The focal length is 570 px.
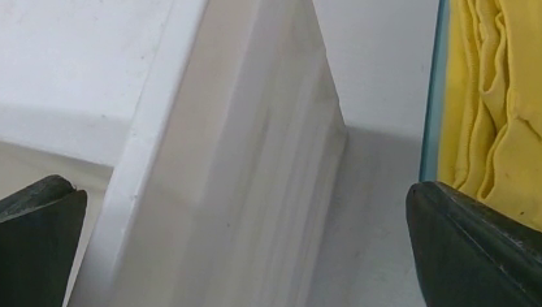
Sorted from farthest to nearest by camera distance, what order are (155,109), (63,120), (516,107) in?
(516,107)
(63,120)
(155,109)

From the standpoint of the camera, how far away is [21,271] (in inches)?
4.43

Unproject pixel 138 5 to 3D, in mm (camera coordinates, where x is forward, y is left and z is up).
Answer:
(208, 50, 56)

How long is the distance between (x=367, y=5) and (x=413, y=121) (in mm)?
97

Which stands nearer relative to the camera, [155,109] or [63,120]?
[155,109]

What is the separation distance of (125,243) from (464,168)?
17.9 cm

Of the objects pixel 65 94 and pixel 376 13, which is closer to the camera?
pixel 65 94

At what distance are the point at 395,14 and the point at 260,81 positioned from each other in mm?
243

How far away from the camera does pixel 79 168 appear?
0.621 ft

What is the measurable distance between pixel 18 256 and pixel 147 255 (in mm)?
33

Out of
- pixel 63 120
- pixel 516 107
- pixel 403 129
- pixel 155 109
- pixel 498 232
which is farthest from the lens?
pixel 403 129

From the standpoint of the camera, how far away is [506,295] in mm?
96

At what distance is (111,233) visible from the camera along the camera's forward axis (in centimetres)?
12.7

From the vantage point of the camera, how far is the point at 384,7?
0.414m

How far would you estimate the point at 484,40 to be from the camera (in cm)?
26.9

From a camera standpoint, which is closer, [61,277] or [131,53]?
[61,277]

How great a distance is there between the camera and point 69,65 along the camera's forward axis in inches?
8.11

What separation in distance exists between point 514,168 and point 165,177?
0.183m

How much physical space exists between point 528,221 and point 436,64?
9.3 cm

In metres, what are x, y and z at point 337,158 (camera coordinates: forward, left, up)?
(0.375, -0.043, -0.003)

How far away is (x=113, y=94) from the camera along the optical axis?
0.653ft

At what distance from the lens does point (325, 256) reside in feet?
1.217

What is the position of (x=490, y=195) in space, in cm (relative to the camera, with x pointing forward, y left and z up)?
(25.2, -9.6, -1.8)
